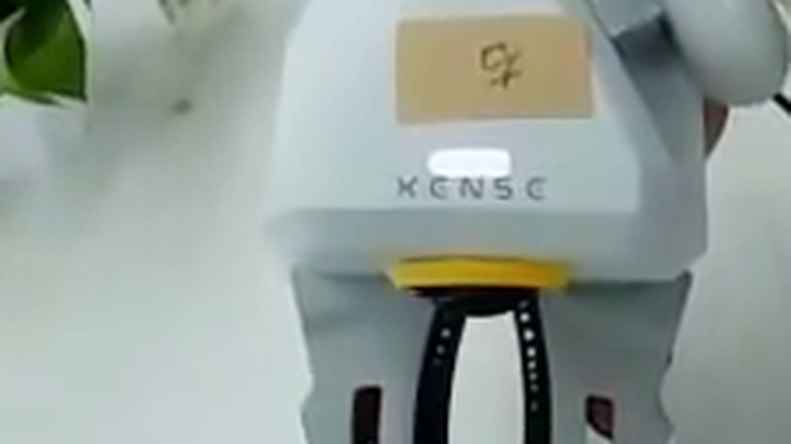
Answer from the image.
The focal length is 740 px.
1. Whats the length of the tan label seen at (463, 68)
2.6 cm
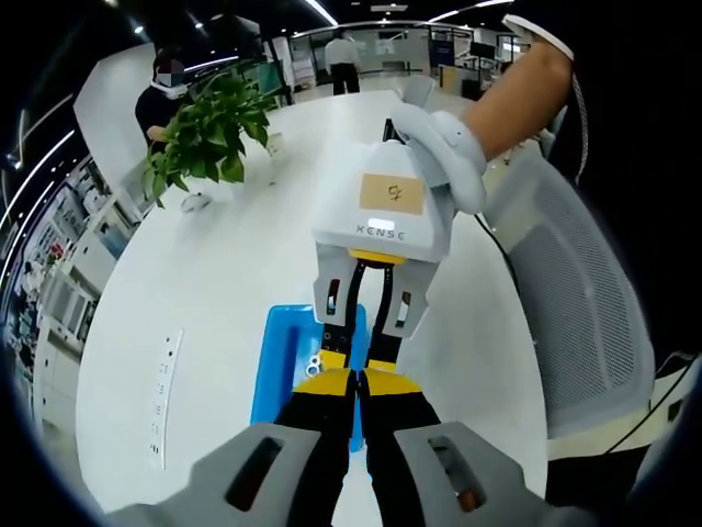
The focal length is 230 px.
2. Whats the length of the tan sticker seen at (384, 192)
2.5 cm
